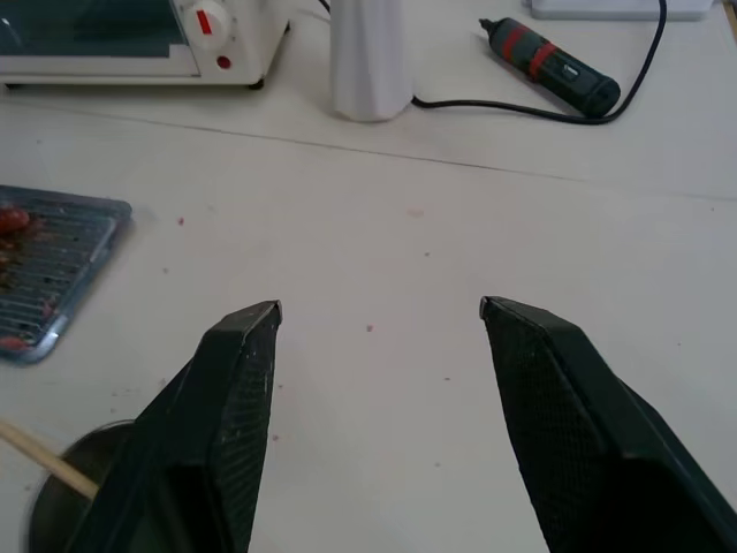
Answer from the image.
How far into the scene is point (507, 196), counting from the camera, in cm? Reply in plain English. The estimated depth of point (507, 196) from the camera is 34.4 centimeters.
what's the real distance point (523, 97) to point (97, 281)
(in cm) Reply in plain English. In the real scene, point (523, 97) and point (97, 281) are separated by 38.6 centimeters, point to point.
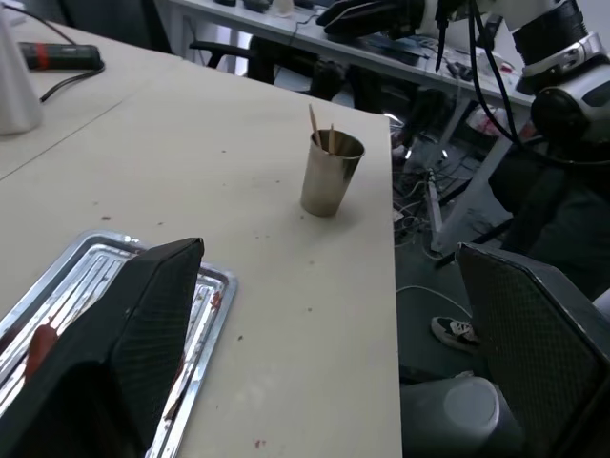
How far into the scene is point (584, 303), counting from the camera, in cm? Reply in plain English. The estimated depth of point (584, 303) from the camera is 6.6 centimeters.
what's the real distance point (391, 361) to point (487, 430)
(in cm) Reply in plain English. In the real scene, point (391, 361) and point (487, 430) are separated by 17.8 centimeters, point to point.
